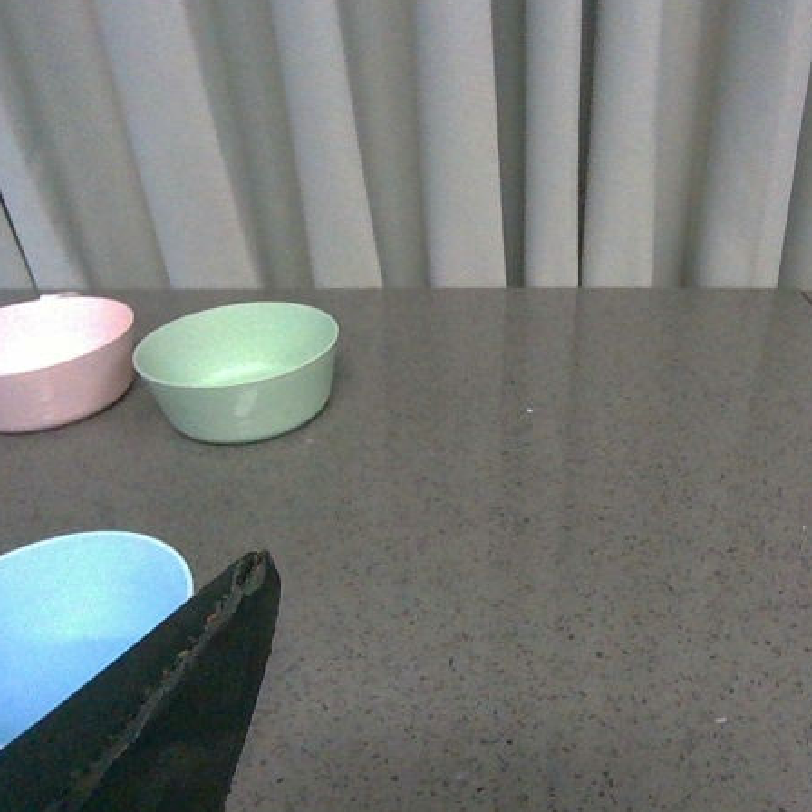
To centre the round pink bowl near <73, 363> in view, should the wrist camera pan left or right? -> Left
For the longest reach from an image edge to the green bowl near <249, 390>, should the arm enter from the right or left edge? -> Right
